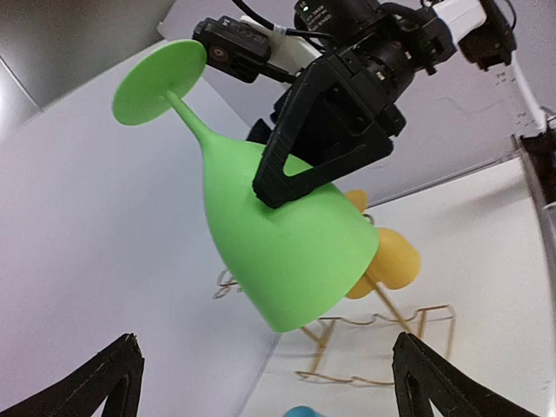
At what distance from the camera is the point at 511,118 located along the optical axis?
602mm

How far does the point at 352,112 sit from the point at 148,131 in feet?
2.455

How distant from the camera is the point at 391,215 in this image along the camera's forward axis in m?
0.863

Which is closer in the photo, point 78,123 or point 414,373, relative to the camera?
point 414,373

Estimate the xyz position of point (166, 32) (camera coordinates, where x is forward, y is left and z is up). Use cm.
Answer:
(86.4, 35.9, 59.1)

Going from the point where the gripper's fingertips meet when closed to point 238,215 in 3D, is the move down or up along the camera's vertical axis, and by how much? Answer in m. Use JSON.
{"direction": "up", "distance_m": 0.047}

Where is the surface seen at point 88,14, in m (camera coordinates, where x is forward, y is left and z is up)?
(0.752, 0.637, 0.662)

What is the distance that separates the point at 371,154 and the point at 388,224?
0.769 metres

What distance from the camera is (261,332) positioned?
0.809 meters

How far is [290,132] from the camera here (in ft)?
0.450

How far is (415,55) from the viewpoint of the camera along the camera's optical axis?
0.219 metres

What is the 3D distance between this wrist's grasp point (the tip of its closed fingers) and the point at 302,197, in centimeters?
7.5

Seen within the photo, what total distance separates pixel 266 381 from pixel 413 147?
0.799 m

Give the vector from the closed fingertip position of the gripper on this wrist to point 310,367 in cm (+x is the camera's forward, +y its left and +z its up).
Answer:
(55.1, -9.9, -35.0)

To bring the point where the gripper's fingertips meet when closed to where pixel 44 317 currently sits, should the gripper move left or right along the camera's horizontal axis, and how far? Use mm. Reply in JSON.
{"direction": "left", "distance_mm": 485}

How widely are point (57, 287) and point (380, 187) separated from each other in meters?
0.990

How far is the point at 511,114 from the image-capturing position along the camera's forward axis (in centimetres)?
59.6

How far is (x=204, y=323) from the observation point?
2.349 ft

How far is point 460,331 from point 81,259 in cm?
80.5

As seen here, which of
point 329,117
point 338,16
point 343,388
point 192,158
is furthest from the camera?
point 192,158

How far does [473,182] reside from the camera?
2.238ft

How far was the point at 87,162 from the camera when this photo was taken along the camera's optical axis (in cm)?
63.9

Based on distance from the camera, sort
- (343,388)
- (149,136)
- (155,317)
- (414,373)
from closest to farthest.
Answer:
1. (414,373)
2. (343,388)
3. (155,317)
4. (149,136)

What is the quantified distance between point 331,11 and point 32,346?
2.490 ft

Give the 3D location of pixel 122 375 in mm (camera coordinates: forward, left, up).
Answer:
(77, 48, -57)

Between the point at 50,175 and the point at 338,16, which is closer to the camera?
the point at 338,16

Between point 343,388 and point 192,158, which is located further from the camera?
point 192,158
